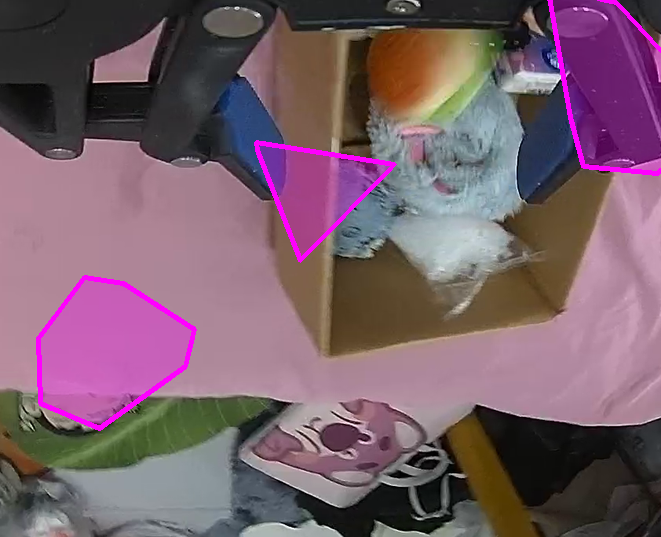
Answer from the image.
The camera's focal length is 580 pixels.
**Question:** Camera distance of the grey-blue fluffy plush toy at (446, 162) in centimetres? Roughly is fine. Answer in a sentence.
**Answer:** In this image, the depth of the grey-blue fluffy plush toy at (446, 162) is roughly 28 cm.

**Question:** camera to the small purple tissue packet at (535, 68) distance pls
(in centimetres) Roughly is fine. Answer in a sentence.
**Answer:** The depth of the small purple tissue packet at (535, 68) is 25 cm.

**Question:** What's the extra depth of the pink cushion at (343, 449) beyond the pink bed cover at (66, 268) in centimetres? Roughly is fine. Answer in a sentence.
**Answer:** The pink cushion at (343, 449) is farther from the camera than the pink bed cover at (66, 268) by 71 cm.

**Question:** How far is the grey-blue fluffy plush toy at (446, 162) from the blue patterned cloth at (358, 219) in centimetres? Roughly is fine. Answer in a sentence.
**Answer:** The blue patterned cloth at (358, 219) lies at a distance from the grey-blue fluffy plush toy at (446, 162) of about 7 cm.

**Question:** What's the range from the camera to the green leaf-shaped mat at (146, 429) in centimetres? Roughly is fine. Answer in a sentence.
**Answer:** From where the picture was taken, the green leaf-shaped mat at (146, 429) is about 103 cm away.

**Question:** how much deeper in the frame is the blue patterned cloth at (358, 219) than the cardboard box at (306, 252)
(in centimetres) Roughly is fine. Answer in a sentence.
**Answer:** How much farther the blue patterned cloth at (358, 219) is than the cardboard box at (306, 252) from the camera: 5 cm.

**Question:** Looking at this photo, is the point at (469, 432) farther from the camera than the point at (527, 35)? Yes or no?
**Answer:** Yes.

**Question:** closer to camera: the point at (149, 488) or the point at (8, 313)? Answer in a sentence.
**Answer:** Of the point at (8, 313) and the point at (149, 488), the one nearer the lens is the point at (8, 313).

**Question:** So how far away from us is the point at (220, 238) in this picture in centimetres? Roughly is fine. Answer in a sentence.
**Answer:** From where the picture was taken, the point at (220, 238) is about 34 cm away.

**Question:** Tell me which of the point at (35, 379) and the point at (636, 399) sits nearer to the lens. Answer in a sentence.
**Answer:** Comparing how far the point at (35, 379) and the point at (636, 399) are from the camera, the nearer is the point at (35, 379).

